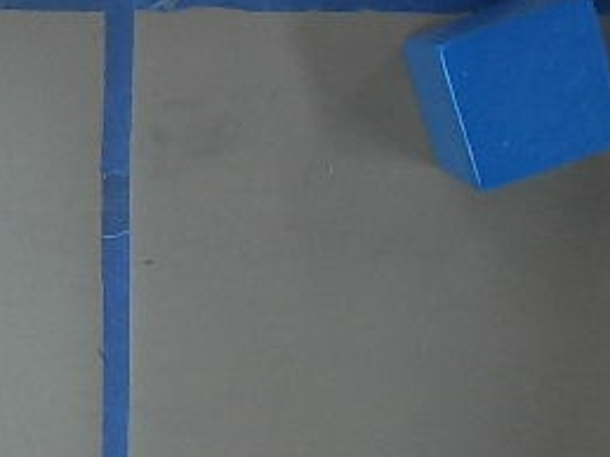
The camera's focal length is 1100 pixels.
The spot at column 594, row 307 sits 42.7 centimeters from the camera.
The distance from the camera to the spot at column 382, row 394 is 42.2 centimeters.
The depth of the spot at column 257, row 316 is 40.9 centimeters.
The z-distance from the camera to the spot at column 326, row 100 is 39.7 centimeters.
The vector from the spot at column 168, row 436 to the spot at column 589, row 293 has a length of 16.7 centimeters.
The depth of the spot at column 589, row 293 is 42.5 centimeters.
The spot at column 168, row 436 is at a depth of 41.4 centimeters.
